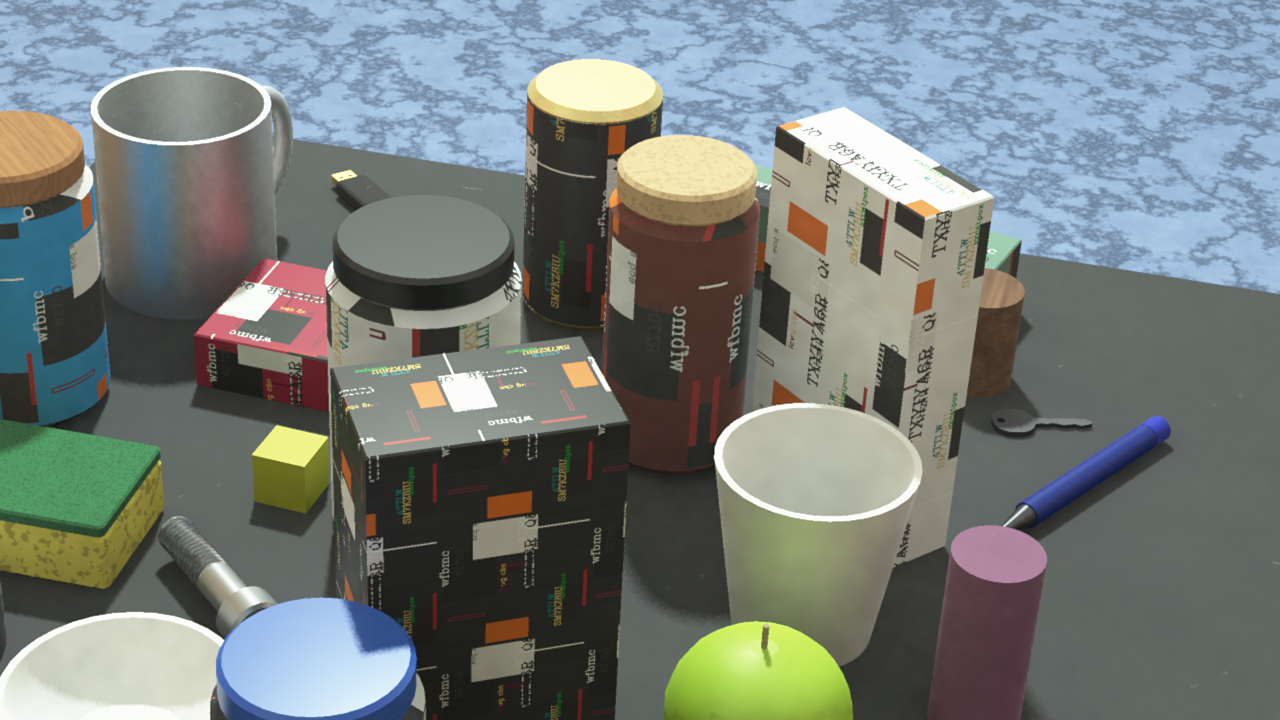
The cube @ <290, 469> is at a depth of 103.0 cm.
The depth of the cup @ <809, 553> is 92.0 cm.
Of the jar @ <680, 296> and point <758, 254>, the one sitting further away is point <758, 254>.
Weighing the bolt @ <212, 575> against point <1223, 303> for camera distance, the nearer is the bolt @ <212, 575>.
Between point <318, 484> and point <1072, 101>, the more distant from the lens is point <1072, 101>.
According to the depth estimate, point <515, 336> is 96.6 cm from the camera.
